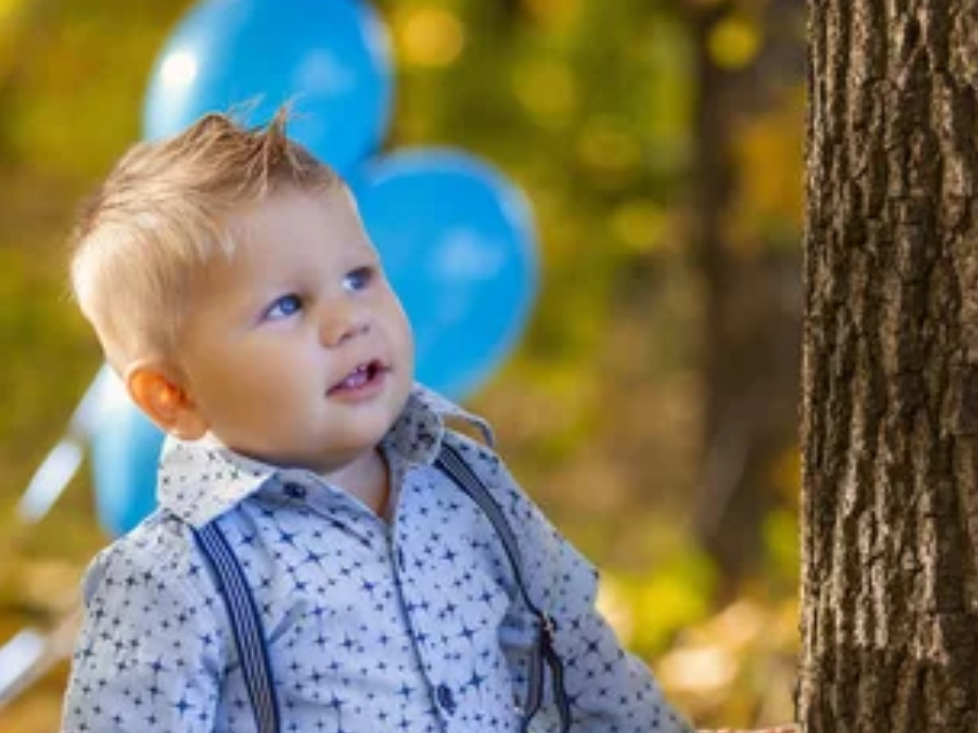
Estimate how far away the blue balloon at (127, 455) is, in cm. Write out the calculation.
Edge pixels: (123, 389), (104, 532)
Actual span ≈ 31.1 cm
Span in the image = sqrt((123 - 104)^2 + (532 - 389)^2) = 144 px
Focal length ≈ 2240 px
Distance = focal length * actual span / span in the image = 2240 * 31.1 / 144 = 483.8 cm
